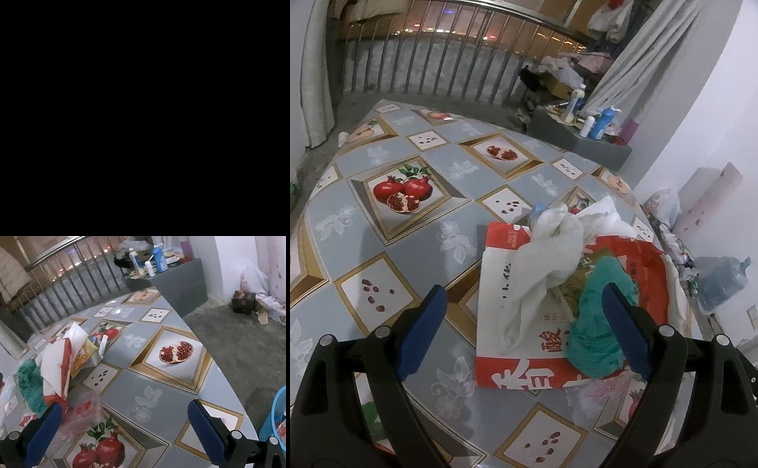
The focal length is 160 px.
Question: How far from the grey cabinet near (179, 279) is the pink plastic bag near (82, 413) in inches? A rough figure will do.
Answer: 42

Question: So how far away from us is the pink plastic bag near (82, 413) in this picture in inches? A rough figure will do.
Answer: 9

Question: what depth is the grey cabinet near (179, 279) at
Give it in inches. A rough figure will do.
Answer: 40

